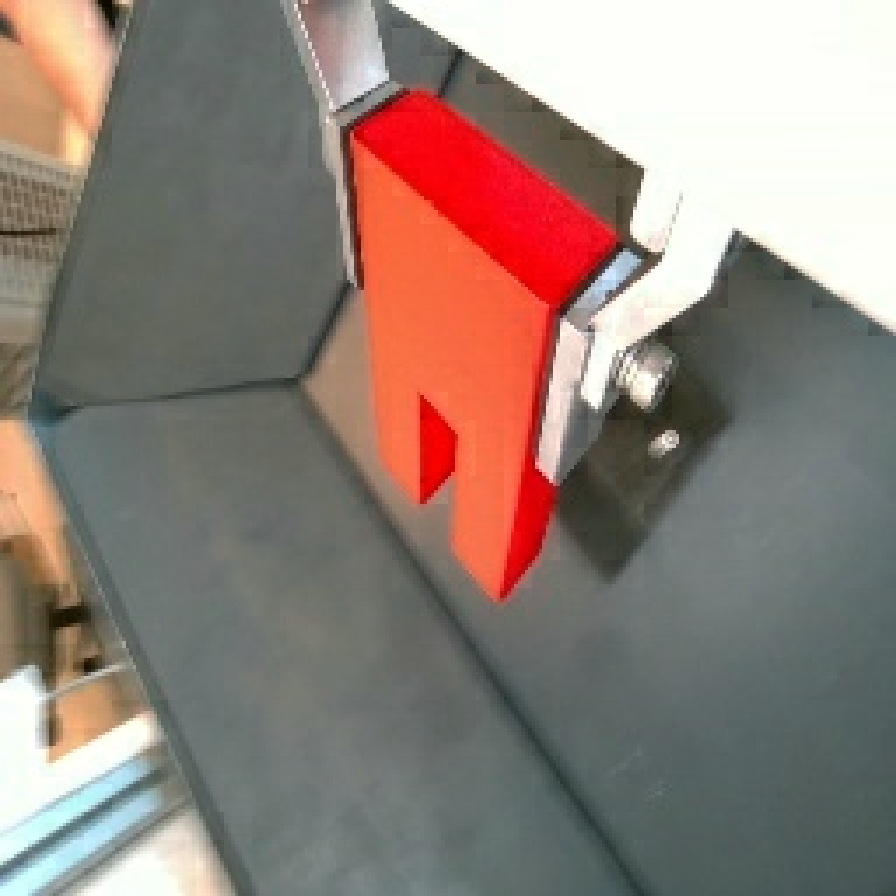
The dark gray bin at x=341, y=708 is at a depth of 0.414 m.
